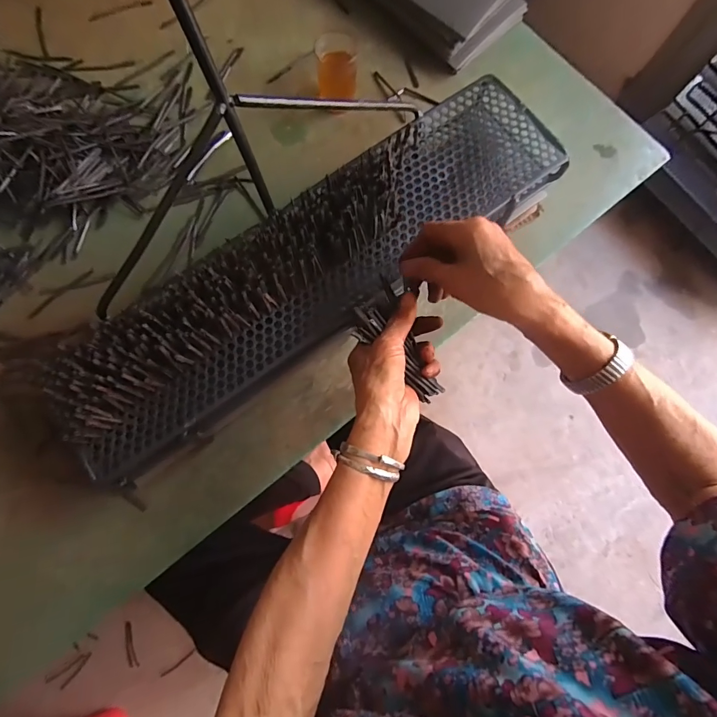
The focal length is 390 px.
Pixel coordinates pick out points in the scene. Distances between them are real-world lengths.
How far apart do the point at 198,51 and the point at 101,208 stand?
35.9cm

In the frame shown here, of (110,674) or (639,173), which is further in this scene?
(110,674)

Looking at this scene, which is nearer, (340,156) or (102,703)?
(340,156)

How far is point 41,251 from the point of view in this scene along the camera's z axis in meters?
0.51

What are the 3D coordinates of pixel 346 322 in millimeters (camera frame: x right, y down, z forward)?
(-13, -39, 433)

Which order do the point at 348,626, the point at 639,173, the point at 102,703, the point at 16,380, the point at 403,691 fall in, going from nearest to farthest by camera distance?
1. the point at 403,691
2. the point at 348,626
3. the point at 16,380
4. the point at 639,173
5. the point at 102,703

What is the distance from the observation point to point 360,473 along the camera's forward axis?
1.008 ft

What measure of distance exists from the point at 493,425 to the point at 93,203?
3.278 feet

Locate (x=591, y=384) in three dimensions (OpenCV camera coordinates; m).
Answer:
(0.195, 0.021, 0.329)

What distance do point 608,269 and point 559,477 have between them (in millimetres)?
665

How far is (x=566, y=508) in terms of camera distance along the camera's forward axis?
105.1cm

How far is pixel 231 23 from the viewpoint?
0.59 m

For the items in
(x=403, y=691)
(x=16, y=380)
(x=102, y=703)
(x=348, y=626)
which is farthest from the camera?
(x=102, y=703)

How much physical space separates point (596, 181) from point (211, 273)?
0.53m

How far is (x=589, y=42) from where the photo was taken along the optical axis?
4.001 ft

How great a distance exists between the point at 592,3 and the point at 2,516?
5.922 ft

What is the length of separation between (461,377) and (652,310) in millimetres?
612

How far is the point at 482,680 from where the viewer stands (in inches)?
9.45

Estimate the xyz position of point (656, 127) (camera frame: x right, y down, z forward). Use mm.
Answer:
(962, -747, 1275)

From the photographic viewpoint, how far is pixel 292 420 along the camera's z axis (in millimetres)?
477

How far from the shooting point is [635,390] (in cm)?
31.8

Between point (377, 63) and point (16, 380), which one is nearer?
point (16, 380)

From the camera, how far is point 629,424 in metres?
0.34
